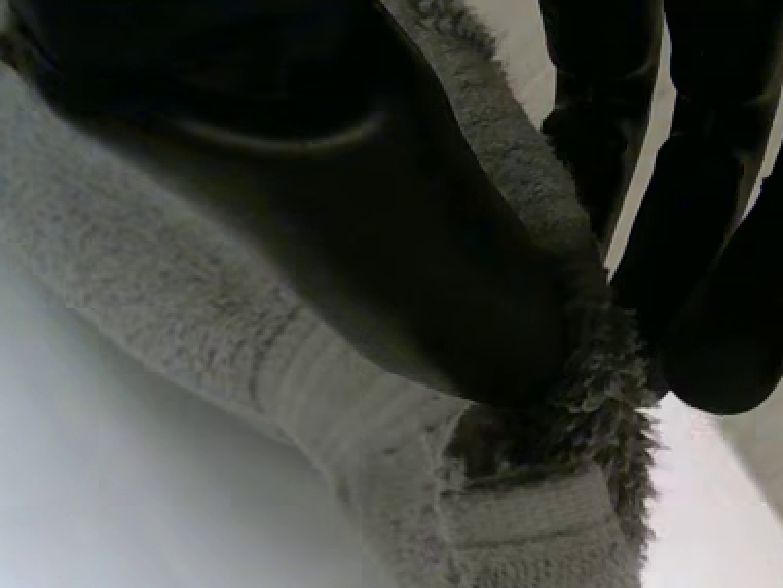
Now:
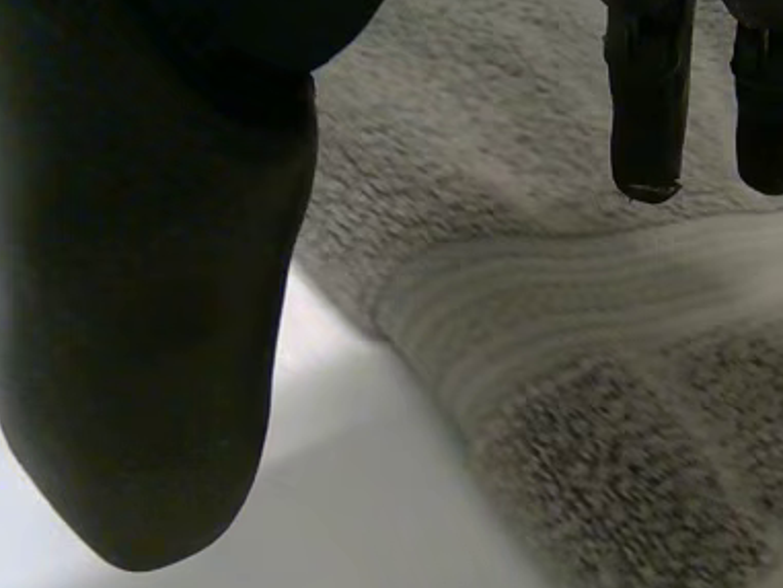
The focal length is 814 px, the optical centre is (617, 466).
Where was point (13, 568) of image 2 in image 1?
out of view
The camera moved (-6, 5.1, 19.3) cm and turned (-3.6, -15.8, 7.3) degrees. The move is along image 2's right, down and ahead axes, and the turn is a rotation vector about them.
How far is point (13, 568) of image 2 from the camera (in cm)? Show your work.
Match in image 1: out of view, so can't triangulate
Depth by eye ≈ 11.2 cm
